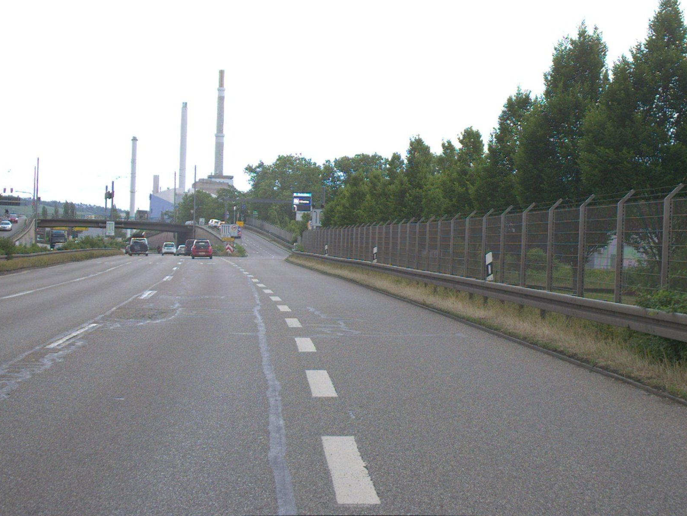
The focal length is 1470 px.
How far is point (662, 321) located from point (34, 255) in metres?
59.2

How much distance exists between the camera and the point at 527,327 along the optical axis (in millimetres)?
24088

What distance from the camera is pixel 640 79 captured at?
2996 centimetres

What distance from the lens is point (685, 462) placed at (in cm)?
1029

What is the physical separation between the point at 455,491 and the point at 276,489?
1092 millimetres

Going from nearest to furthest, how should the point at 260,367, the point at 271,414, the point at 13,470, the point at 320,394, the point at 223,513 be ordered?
the point at 223,513, the point at 13,470, the point at 271,414, the point at 320,394, the point at 260,367

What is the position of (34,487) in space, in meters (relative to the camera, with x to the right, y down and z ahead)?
(-1.87, 1.38, 8.92)

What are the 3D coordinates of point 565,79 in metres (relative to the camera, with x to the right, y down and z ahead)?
(5.82, -4.64, 38.57)

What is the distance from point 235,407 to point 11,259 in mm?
54253

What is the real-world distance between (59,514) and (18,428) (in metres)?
3.77

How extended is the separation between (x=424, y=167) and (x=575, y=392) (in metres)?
55.6

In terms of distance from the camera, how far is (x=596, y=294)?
24.8 m

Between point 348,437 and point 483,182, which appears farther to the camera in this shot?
point 483,182

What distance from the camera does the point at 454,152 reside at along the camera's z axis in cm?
6265

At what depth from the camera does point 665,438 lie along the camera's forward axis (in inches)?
457

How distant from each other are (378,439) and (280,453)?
994 mm

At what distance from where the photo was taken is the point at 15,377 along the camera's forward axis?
16.1 m

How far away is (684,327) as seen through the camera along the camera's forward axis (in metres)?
16.6

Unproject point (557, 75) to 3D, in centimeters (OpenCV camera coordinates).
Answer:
(562, -477, 3865)

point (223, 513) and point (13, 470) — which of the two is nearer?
point (223, 513)

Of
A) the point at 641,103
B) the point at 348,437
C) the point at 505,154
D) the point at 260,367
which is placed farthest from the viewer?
the point at 505,154

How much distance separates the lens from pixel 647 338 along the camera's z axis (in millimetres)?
18702

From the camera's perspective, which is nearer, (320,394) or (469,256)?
(320,394)
